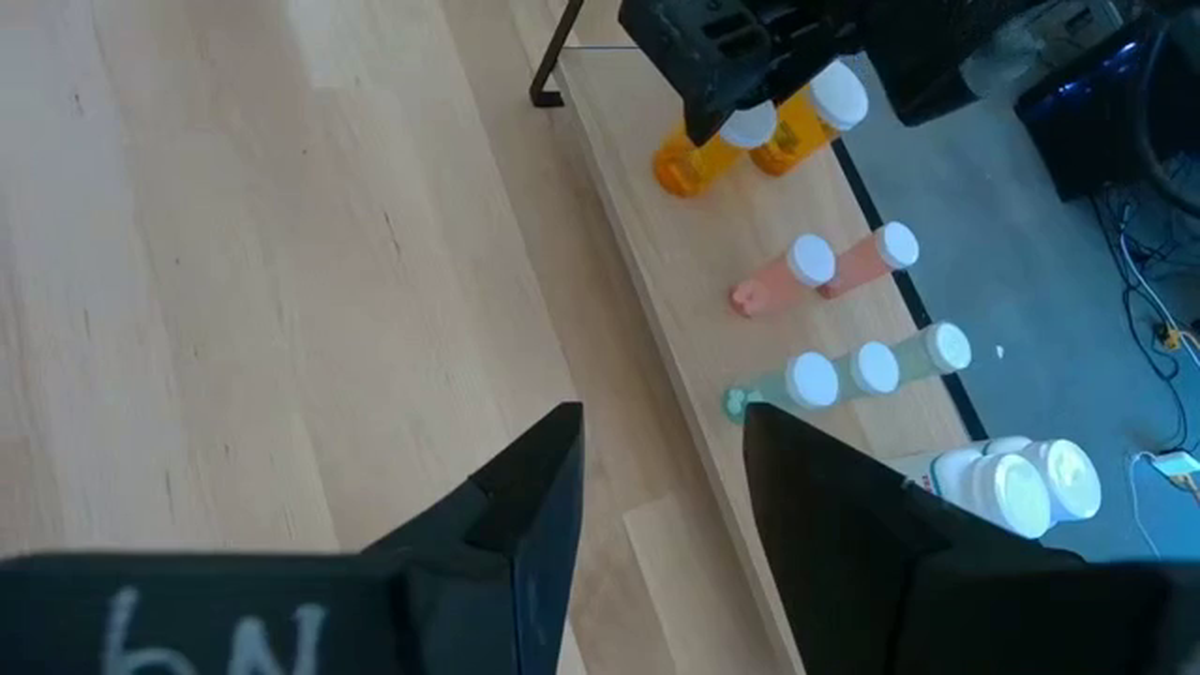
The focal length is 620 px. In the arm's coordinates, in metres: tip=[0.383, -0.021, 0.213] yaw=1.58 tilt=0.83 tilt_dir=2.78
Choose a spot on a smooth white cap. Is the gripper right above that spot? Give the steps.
Smooth white cap: at (810, 368)
Spot straight below the gripper: (449, 539)
Gap right in the picture: about 0.143 m
Gap up in the picture: about 0.074 m
Picture right, in the arm's axes = (cos(yaw), sin(yaw)) = (cos(1.58), sin(1.58)) = (-0.009, 1.000)
Picture up, in the arm's axes = (-sin(yaw), cos(yaw)) = (-1.000, -0.009)
Move = gap right * picture right + gap up * picture up = 0.143 * (-0.009, 1.000) + 0.074 * (-1.000, -0.009) = (-0.075, 0.142) m
Target = tip + move = (0.383, -0.021) + (-0.075, 0.142) = (0.308, 0.121) m
Distance to move = sqrt((-0.075)^2 + 0.142^2) = 0.161 m
Lined up (within 0.02 m)? 0.161 >= 0.02, so no
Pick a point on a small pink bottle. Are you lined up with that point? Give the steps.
Small pink bottle: at (780, 284)
Spot straight below the gripper: (449, 539)
Gap right in the picture: about 0.149 m
Gap up in the picture: about 0.130 m
Picture right, in the arm's axes = (cos(yaw), sin(yaw)) = (cos(1.58), sin(1.58)) = (-0.009, 1.000)
Picture up, in the arm's axes = (-sin(yaw), cos(yaw)) = (-1.000, -0.009)
Move = gap right * picture right + gap up * picture up = 0.149 * (-0.009, 1.000) + 0.130 * (-1.000, -0.009) = (-0.131, 0.148) m
Target = tip + move = (0.383, -0.021) + (-0.131, 0.148) = (0.252, 0.127) m
Distance to move = sqrt((-0.131)^2 + 0.148^2) = 0.198 m
Lined up (within 0.02 m)? 0.198 >= 0.02, so no
